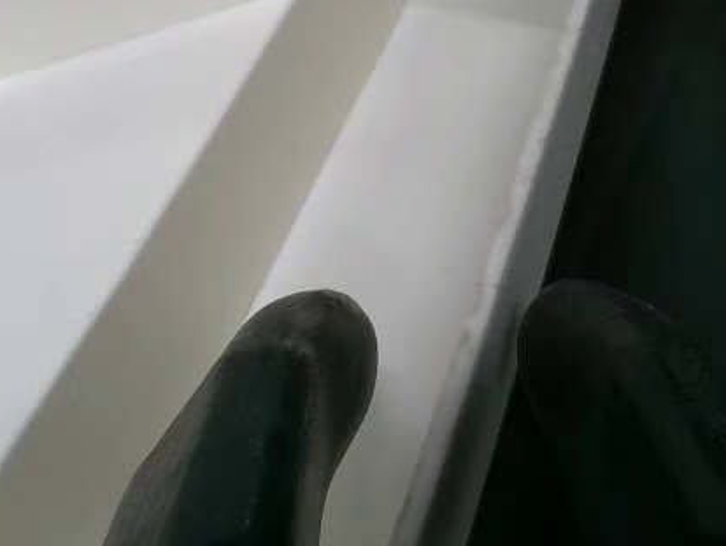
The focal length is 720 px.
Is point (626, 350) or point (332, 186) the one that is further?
point (332, 186)

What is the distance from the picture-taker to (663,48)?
16.5 centimetres

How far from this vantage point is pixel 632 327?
0.075 metres

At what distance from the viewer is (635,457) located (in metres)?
0.066

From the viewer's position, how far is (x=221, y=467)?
2.41 inches

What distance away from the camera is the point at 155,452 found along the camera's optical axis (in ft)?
0.219

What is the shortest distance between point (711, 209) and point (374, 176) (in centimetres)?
6.8

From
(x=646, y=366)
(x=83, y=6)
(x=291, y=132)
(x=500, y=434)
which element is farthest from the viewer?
(x=83, y=6)

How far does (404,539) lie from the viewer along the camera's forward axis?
3.24 inches

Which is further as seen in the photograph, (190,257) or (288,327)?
(190,257)

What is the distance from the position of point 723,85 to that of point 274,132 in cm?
9.7

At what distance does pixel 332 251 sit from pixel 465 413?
0.064 meters

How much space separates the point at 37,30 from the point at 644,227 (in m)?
0.191

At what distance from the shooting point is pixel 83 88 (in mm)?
225

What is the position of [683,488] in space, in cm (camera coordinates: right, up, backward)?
(2.7, -1.8, -6.0)

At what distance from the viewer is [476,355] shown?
0.094m

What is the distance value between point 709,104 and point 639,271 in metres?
0.048

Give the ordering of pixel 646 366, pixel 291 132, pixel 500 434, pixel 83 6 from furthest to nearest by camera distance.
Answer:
pixel 83 6, pixel 291 132, pixel 500 434, pixel 646 366

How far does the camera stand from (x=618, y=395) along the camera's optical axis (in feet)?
0.229

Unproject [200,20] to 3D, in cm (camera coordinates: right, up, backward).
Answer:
(-4.9, 7.7, -22.0)

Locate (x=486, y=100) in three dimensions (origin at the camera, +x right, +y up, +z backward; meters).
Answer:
(0.028, 0.038, -0.161)

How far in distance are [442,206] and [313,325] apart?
7.3 cm

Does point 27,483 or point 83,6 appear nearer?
point 27,483
